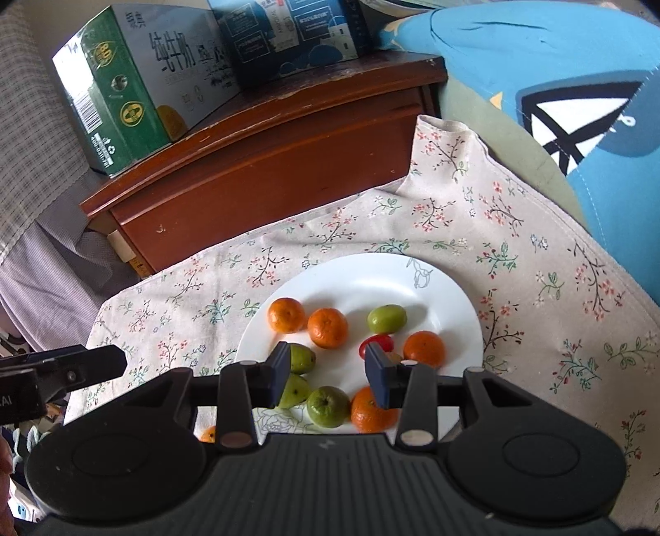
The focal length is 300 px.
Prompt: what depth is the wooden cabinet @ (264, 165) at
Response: 13.4 inches.

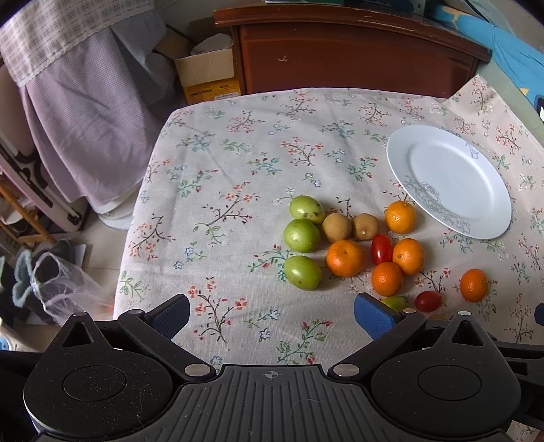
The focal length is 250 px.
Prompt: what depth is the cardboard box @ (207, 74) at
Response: 17.7 inches.

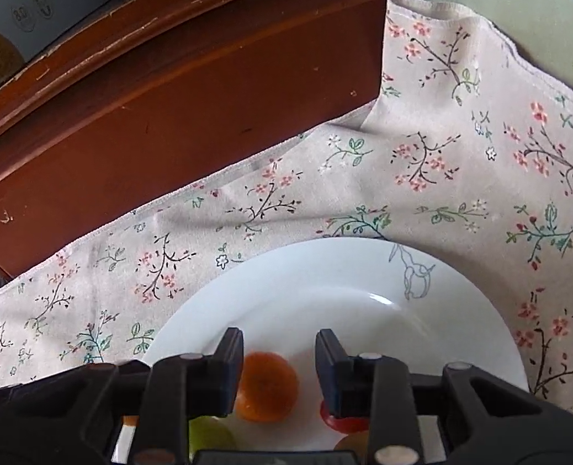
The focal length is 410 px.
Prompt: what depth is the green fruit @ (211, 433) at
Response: 6.6 inches.

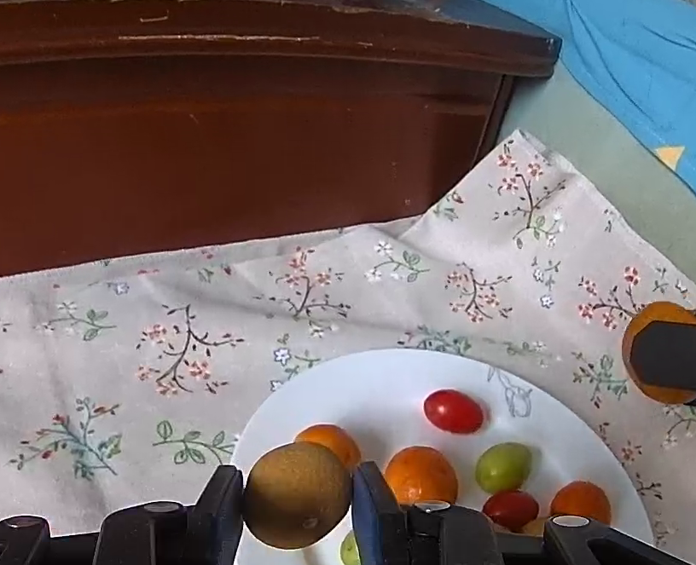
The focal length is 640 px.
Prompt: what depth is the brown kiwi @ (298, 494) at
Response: 5.5 inches.

